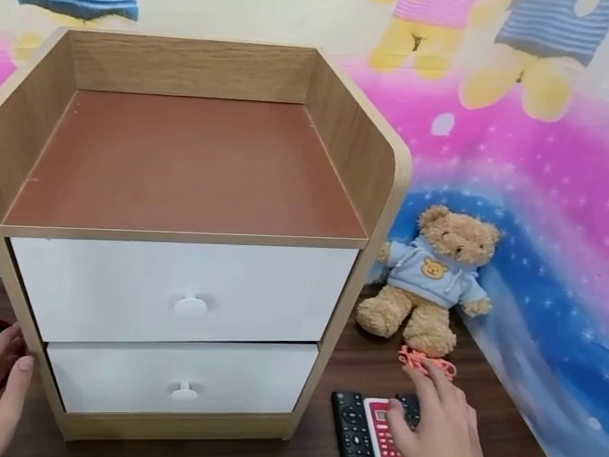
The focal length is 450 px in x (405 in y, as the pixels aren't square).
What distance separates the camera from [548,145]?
2.452 feet

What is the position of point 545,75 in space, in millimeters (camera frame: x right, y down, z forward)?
(337, -242, 722)

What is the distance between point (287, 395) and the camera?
0.53 meters

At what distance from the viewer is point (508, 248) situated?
82.6cm

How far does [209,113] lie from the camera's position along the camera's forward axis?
535mm

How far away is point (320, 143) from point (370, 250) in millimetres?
179

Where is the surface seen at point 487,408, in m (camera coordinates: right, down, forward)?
(0.279, 0.311, 0.745)

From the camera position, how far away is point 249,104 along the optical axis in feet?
1.87

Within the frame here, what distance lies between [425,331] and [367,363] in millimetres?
110

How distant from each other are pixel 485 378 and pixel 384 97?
53.0 centimetres

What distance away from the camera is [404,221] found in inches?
34.49

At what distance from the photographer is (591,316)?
634 millimetres

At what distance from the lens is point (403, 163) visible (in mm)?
334

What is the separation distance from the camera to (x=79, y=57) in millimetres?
484

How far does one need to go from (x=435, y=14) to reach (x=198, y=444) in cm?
71.9

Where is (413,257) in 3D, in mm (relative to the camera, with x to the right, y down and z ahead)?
(191, 60, 849)

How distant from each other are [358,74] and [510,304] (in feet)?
1.58

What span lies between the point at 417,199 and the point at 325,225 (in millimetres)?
503
